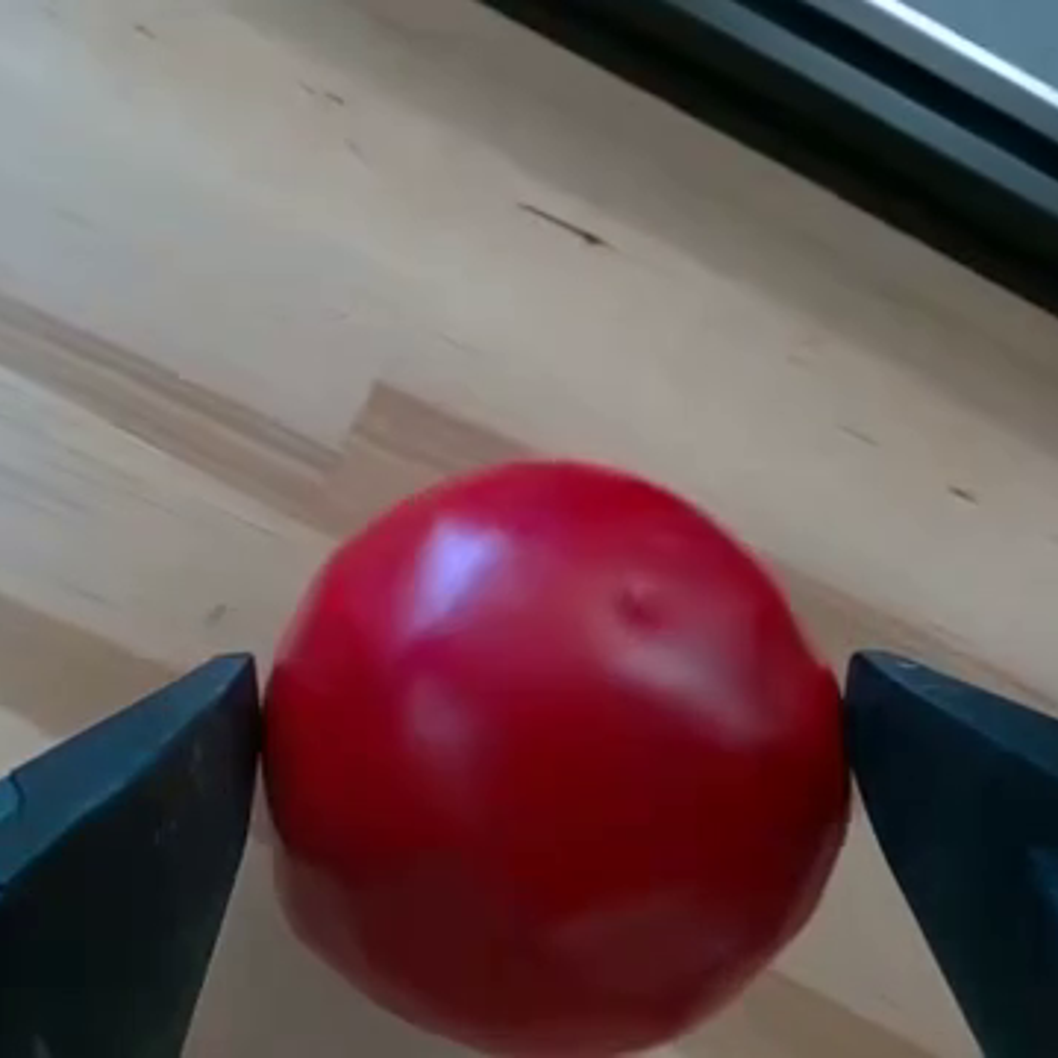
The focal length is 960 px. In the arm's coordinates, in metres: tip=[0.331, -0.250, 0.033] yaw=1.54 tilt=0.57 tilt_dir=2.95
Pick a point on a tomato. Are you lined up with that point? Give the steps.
Tomato: at (548, 747)
Spot straight below the gripper: (570, 696)
Error right in the picture: about -0.006 m
Error up in the picture: about -0.005 m
Picture right, in the arm's axes = (cos(yaw), sin(yaw)) = (cos(1.54), sin(1.54)) = (0.031, 1.000)
Picture up, in the arm's axes = (-sin(yaw), cos(yaw)) = (-1.000, 0.031)
Move = error right * picture right + error up * picture up = -0.006 * (0.031, 1.000) + (-0.005) * (-1.000, 0.031) = (0.005, -0.006) m
Target = tip + move = (0.331, -0.250) + (0.005, -0.006) = (0.336, -0.256) m
Distance to move = sqrt(0.005^2 + (-0.006)^2) = 0.008 m
Lined up (within 0.02 m)? 0.008 < 0.02, so yes
